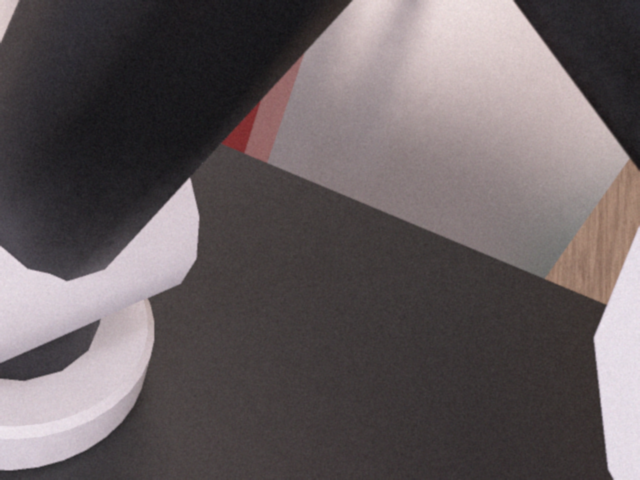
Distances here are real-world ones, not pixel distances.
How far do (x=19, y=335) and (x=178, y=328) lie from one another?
0.516ft

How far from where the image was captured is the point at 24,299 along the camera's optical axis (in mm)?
348

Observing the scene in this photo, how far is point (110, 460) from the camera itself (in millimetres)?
438

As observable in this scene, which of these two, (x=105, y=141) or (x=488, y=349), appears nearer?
(x=105, y=141)

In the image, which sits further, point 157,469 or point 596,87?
point 157,469

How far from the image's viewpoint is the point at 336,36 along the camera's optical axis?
7.092ft

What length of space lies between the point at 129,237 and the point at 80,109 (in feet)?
0.30

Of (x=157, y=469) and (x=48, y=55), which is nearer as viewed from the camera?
(x=48, y=55)

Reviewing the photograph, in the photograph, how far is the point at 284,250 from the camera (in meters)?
0.58

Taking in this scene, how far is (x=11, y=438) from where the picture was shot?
39.7 centimetres

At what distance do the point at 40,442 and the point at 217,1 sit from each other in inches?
10.50

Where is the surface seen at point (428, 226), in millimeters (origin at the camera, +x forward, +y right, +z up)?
(1753, 215, 27)

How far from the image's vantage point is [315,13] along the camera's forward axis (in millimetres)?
223

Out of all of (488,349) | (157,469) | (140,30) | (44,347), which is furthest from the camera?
(488,349)

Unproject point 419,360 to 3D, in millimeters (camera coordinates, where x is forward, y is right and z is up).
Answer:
(547, 62, -75)

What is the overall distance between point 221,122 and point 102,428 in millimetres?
222

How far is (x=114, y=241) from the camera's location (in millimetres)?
337

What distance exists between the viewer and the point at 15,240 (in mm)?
330

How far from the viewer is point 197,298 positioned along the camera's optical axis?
52.9cm

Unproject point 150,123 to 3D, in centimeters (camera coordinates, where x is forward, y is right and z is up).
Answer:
(25.7, -4.9, 3.4)

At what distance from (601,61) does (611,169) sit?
207.8cm

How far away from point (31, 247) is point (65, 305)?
0.04m

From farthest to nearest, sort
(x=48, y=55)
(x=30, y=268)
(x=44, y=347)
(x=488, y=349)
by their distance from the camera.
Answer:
(x=488, y=349) > (x=44, y=347) > (x=30, y=268) > (x=48, y=55)
